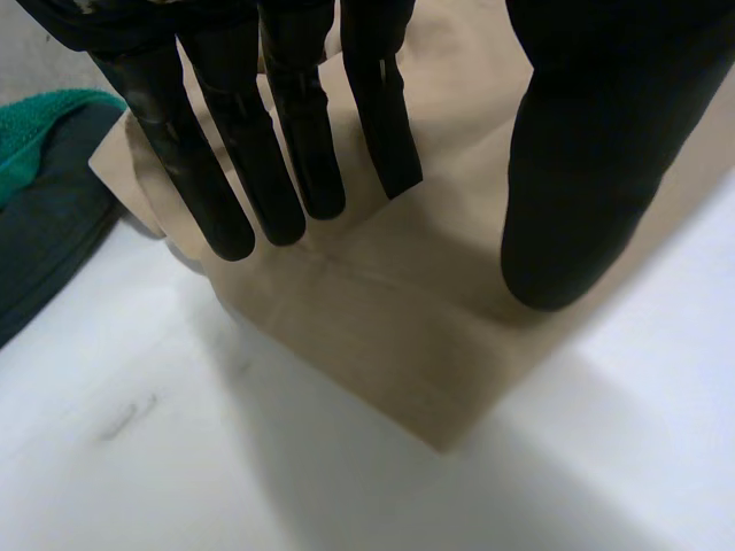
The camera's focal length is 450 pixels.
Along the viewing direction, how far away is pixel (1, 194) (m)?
It's 0.266 meters away.
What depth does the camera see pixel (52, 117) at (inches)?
Approximately 11.5 inches.
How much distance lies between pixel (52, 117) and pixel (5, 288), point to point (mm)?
About 120 millimeters apart.
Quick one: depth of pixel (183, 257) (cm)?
Roughly 25.0 centimeters.
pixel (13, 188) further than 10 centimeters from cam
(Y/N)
Y
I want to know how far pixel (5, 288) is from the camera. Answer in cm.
24.4 centimeters from the camera.
